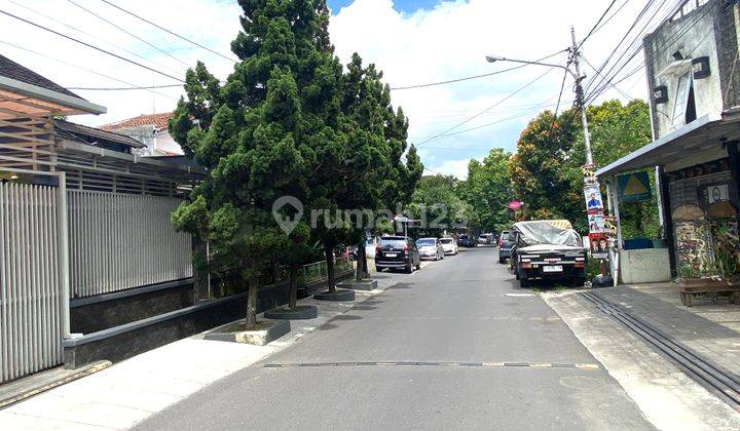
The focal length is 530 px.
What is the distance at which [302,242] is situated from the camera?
32.8 ft

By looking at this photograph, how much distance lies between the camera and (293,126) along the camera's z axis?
373 inches

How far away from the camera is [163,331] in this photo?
8602mm

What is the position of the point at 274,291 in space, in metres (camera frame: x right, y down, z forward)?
(-2.32, 1.87, 12.84)

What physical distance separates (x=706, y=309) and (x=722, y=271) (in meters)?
0.94

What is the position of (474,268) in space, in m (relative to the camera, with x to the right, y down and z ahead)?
(5.18, 2.63, 26.14)

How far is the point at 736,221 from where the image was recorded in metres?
11.5

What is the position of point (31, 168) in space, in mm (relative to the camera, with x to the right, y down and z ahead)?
(-4715, -651, 7332)

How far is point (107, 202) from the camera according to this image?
834 centimetres

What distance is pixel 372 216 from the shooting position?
48.7ft

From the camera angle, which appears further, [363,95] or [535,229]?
[535,229]

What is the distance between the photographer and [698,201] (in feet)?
43.0

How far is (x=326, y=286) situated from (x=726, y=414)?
43.6 ft

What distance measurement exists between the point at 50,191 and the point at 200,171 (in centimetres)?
325

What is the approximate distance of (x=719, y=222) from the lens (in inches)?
478

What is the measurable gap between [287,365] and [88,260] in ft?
11.3

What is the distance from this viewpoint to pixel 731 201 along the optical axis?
38.2ft

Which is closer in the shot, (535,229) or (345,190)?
(345,190)

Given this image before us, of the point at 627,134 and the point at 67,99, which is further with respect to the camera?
the point at 627,134

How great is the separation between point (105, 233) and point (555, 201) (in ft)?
85.9

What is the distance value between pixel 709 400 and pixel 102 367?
7.24m

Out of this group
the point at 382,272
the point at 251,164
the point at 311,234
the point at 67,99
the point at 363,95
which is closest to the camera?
the point at 67,99

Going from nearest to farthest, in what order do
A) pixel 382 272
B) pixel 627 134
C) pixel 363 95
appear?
1. pixel 363 95
2. pixel 627 134
3. pixel 382 272
